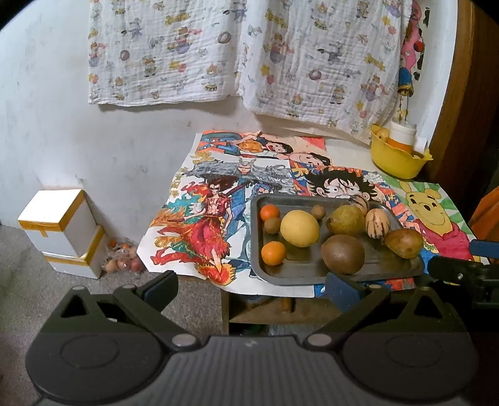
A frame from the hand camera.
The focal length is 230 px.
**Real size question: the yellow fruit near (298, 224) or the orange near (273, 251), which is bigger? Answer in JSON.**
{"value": "yellow fruit"}

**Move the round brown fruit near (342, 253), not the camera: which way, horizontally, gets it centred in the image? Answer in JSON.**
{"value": "left"}

